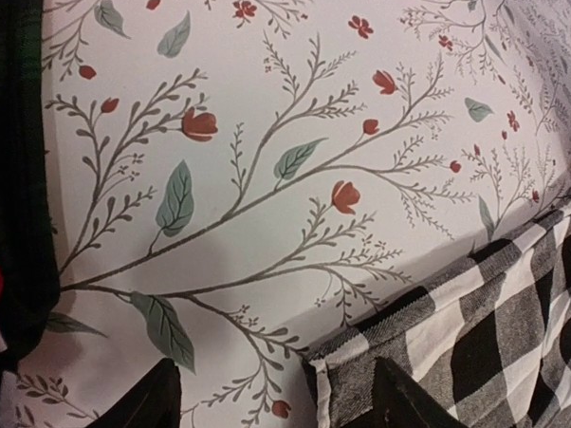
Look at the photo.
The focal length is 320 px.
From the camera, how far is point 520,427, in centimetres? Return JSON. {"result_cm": 13.4}
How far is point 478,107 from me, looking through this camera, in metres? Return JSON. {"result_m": 0.190}
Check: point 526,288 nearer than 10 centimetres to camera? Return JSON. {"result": false}
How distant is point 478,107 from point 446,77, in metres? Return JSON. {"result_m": 0.033}
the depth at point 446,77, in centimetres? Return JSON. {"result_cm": 18.5}
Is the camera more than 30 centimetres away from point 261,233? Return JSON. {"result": false}
